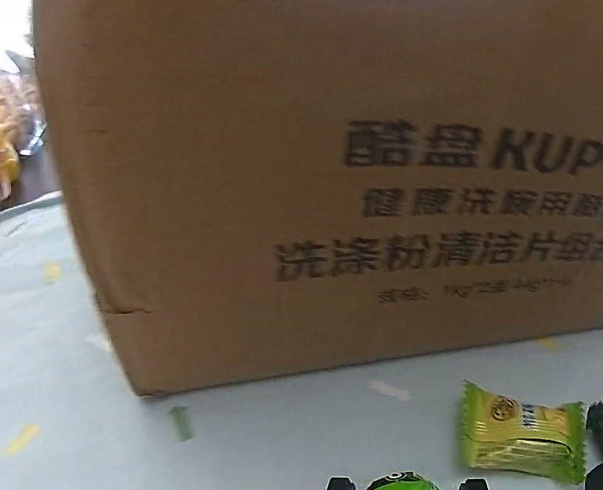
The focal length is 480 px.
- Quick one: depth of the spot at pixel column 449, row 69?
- 9.8cm
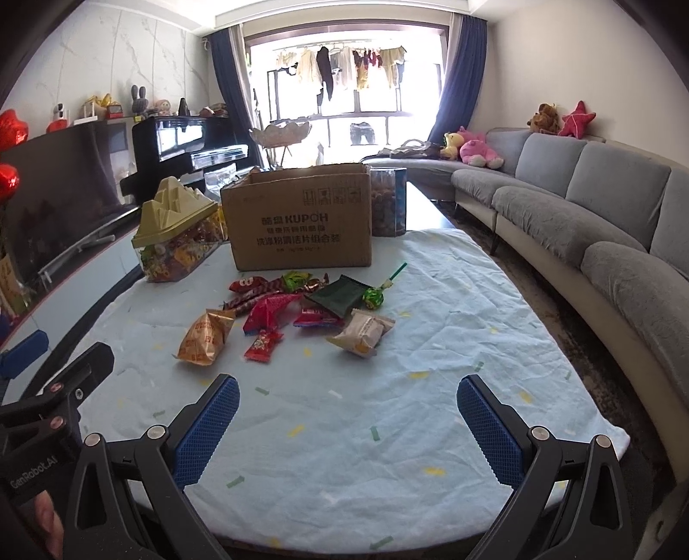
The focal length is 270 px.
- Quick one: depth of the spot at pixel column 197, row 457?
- 6.4cm
